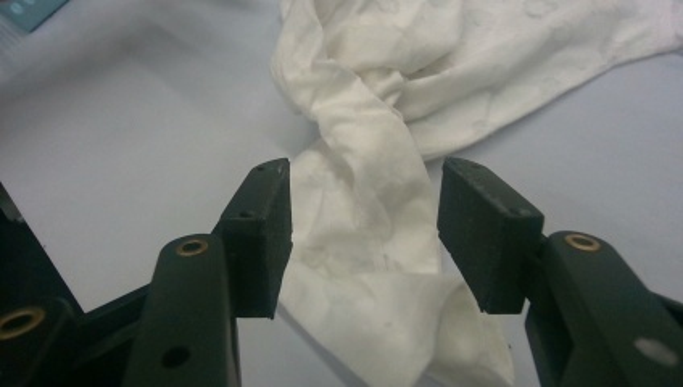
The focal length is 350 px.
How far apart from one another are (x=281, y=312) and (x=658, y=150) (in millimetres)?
198

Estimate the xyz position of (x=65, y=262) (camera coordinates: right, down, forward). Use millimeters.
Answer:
(-183, 46, 230)

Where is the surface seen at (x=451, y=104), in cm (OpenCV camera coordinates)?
(6.2, -5.0, 19.7)

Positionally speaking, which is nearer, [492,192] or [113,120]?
[492,192]

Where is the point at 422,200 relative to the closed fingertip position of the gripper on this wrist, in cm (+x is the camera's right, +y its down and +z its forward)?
(3.0, -0.3, 5.5)

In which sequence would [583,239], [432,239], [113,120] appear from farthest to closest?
[113,120]
[432,239]
[583,239]

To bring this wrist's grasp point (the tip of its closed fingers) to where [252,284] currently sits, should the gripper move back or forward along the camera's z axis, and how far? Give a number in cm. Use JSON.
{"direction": "back", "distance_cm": 3.3}

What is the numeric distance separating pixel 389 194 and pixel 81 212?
22.2 centimetres

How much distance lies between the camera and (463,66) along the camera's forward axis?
0.188m

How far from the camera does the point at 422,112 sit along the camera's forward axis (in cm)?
19.8

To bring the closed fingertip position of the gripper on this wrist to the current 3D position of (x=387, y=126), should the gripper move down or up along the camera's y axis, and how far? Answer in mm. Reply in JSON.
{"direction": "up", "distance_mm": 38}

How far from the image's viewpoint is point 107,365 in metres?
0.061

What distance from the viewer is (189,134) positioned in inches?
9.82

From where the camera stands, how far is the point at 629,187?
16.1cm

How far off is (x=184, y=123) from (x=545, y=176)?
9.27 inches

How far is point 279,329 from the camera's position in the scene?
17.5 centimetres

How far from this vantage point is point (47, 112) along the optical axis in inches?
12.07

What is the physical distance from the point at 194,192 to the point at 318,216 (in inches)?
3.95

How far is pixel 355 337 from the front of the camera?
0.139 m

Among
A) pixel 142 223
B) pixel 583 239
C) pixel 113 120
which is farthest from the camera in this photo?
pixel 113 120

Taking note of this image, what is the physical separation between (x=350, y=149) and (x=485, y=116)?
8.5 centimetres

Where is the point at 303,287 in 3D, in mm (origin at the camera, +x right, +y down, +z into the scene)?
(-17, 44, 163)

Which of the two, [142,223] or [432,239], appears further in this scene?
[142,223]

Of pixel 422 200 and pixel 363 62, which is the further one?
pixel 363 62

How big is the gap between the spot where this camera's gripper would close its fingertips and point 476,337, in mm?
64

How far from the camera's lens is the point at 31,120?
30.7cm

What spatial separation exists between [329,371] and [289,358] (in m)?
0.021
